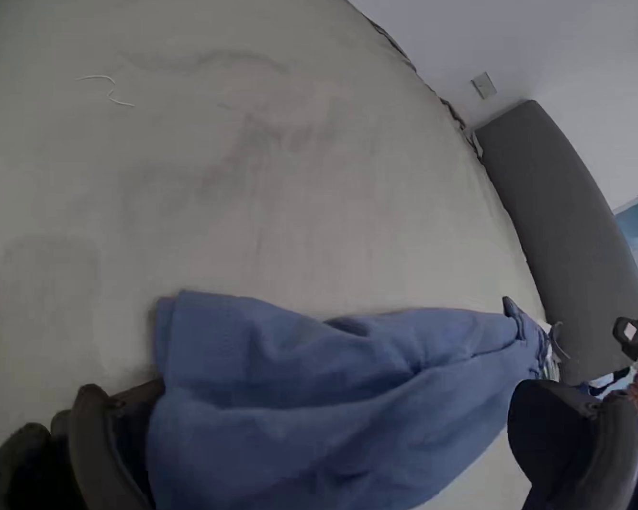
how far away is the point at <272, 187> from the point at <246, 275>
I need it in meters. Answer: Straight line: 0.055 meters.
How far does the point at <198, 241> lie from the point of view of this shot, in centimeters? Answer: That's 10.9 centimeters.
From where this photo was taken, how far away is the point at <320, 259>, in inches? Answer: Roughly 6.0 inches.
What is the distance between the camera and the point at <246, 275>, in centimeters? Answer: Roughly 11.8 centimeters from the viewpoint.
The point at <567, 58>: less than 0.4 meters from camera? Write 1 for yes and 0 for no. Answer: 0
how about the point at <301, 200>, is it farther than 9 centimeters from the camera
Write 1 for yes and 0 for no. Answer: 1
